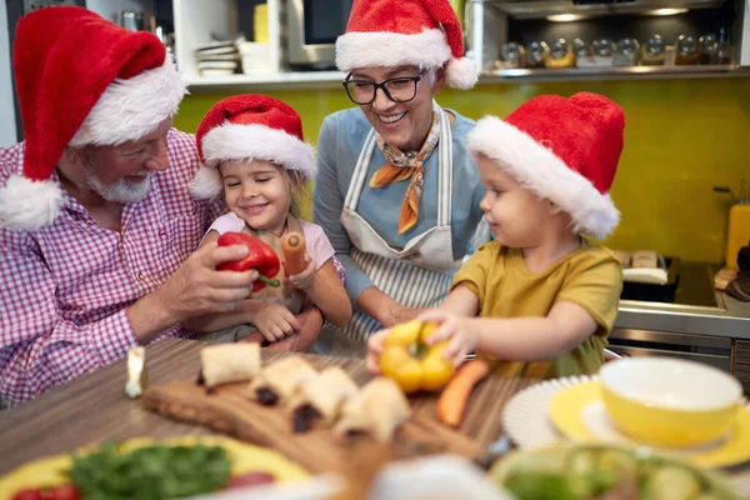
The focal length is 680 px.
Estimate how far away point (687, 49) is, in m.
2.260
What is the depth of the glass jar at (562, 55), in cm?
237.6
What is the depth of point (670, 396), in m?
0.819
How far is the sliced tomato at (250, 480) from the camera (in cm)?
72.2
